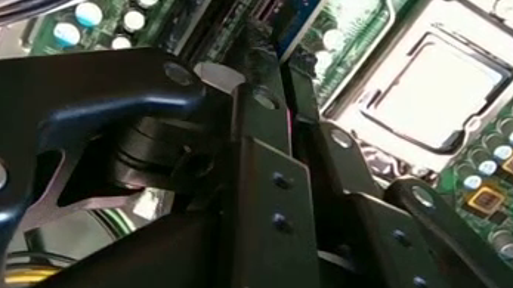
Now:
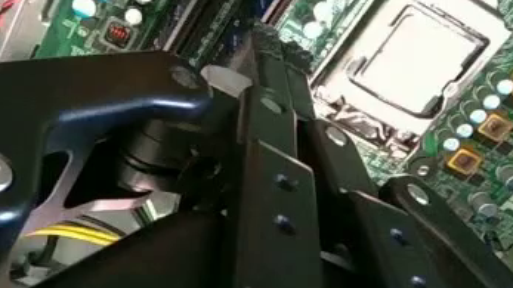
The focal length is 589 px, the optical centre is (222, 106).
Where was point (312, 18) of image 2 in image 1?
[321, 46]
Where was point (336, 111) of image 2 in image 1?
hidden
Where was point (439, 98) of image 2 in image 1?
[460, 132]
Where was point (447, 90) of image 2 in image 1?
[469, 125]
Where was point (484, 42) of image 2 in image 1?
[511, 72]
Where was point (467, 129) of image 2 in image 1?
[491, 166]
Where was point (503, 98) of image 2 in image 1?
out of view
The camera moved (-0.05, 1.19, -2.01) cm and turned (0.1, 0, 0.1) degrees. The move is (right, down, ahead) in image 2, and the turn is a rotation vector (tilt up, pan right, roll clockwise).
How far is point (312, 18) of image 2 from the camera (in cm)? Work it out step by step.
Same point in image 1: (321, 46)
Lens distortion: small
With the camera's turn undone = (321, 46) rotated by (-0.1, 0, -0.1) degrees = (321, 47)
Disparity in y = 47 − 18 = 29 px
Pixels from centre = 47 − 106 = -59 px
Depth = (focal length × move down − pixels from centre × move ahead) ÷ disparity = (589 × 1.19 − (-59) × (-2.01)) ÷ 29 = (700.91 − 118.59) ÷ 29 = 582.32 ÷ 29 = 20.1 cm
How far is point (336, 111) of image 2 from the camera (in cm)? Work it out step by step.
Same point in image 1: hidden, so can't triangulate
Depth by eye ≈ 21.8 cm
